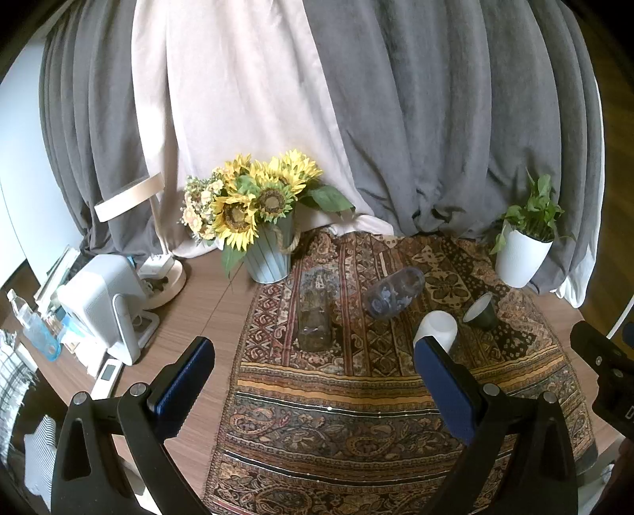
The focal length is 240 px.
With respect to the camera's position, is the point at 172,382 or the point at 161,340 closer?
the point at 172,382

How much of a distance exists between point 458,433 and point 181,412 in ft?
0.327

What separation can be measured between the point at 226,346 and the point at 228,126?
0.412 m

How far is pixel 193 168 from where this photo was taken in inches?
16.99

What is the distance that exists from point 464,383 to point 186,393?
0.102 meters

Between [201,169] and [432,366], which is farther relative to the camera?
[201,169]

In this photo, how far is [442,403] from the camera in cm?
7.4

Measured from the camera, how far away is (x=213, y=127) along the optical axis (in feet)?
1.307

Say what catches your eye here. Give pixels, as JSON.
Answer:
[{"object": "sunflower bucket", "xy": [270, 258]}, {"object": "clear glass", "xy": [315, 313]}, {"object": "white cup", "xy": [436, 329]}, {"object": "lamp", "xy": [159, 238]}, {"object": "clear jar", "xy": [394, 293]}, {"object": "bottle", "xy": [36, 329]}]

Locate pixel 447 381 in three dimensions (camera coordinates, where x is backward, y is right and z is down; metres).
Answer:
(-0.074, 0.050, 0.043)

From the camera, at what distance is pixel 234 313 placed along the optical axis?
401mm

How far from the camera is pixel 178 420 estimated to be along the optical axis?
6.4 centimetres

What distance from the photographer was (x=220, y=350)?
1.108 feet

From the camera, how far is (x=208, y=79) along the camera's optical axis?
1.084 feet

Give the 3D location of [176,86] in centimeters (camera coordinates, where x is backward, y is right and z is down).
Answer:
(-31.4, -26.9, -34.9)

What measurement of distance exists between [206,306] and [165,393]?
371mm

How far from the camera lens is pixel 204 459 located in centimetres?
20.2

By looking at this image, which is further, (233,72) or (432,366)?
(233,72)
